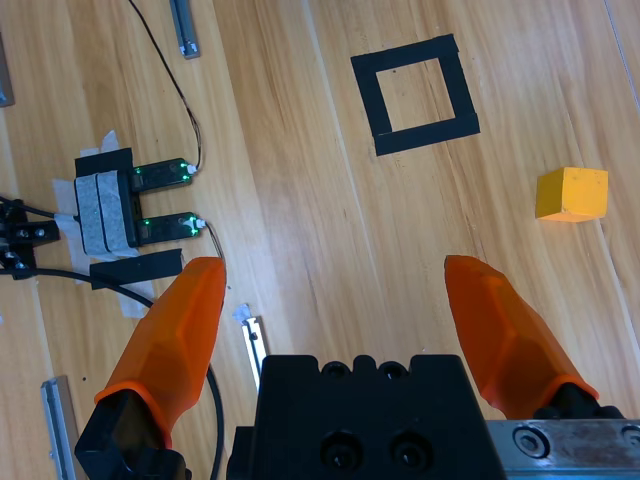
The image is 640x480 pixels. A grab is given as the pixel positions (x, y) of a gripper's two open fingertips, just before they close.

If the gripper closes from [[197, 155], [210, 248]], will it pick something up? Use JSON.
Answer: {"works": false, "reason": "slips"}

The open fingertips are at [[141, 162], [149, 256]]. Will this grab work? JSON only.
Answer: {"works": true}

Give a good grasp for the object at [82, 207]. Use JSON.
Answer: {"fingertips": [[136, 161], [154, 253]]}

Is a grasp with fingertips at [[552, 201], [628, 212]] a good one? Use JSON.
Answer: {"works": false, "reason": "finger_hits_object"}

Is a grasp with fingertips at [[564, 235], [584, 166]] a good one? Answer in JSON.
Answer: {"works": true}

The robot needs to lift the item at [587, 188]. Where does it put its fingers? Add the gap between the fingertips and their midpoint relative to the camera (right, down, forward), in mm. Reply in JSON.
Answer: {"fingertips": [[562, 239], [577, 160]], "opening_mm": 75, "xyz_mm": [231, -45, 358]}

